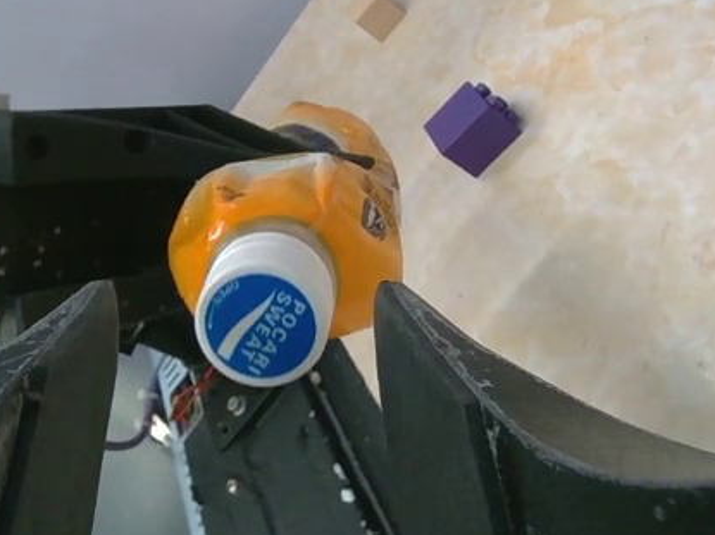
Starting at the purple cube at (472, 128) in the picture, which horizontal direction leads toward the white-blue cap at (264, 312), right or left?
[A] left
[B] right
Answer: [A]
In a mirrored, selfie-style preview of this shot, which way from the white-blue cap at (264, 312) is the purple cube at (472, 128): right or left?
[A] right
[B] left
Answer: [B]
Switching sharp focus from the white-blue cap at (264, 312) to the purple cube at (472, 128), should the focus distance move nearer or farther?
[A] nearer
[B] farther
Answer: [B]
